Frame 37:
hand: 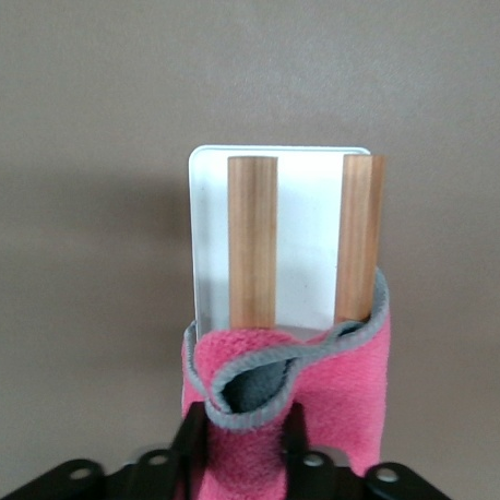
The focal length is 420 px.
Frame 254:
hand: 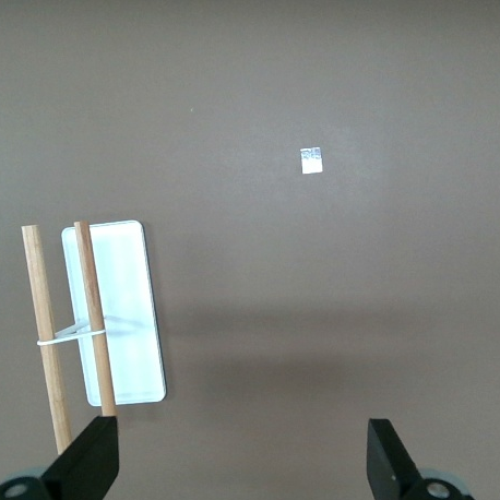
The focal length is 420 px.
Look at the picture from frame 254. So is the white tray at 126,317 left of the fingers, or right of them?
left
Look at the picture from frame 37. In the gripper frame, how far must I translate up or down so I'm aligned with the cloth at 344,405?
1.1 cm up
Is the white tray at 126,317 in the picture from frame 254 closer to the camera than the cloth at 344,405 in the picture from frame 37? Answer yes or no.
no
